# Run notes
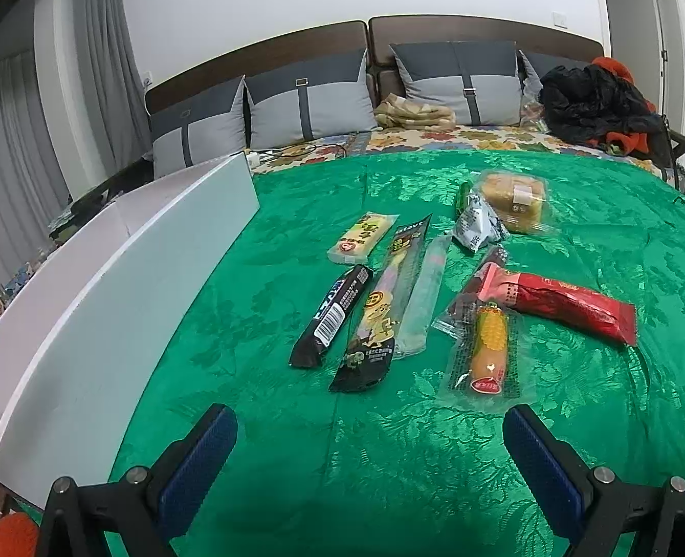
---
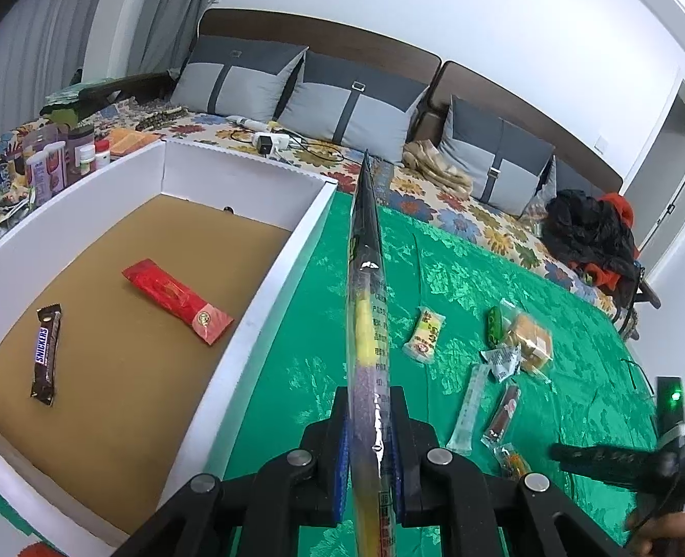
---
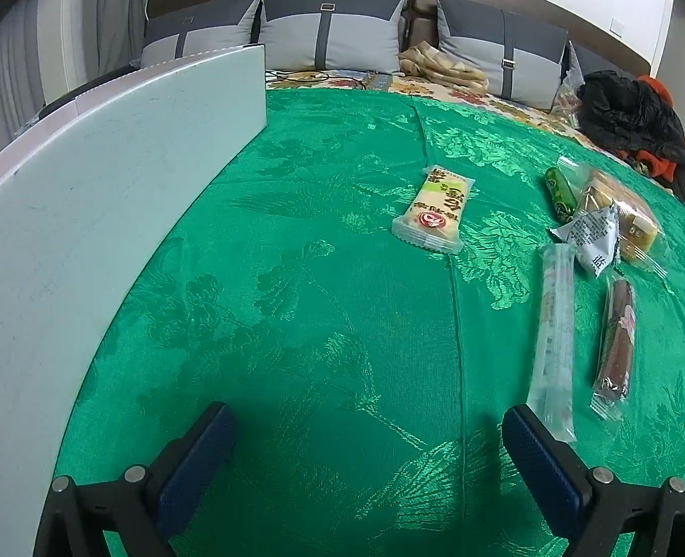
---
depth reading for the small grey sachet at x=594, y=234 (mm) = 171
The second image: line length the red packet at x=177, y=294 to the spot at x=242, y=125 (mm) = 1101
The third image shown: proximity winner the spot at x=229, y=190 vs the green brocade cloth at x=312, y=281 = green brocade cloth at x=312, y=281
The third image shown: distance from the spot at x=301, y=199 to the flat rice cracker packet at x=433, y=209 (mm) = 90
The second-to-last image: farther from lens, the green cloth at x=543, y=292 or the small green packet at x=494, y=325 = green cloth
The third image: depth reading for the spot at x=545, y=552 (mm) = 67
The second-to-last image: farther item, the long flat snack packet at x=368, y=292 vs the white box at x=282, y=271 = white box
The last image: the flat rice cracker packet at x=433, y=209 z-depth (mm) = 182
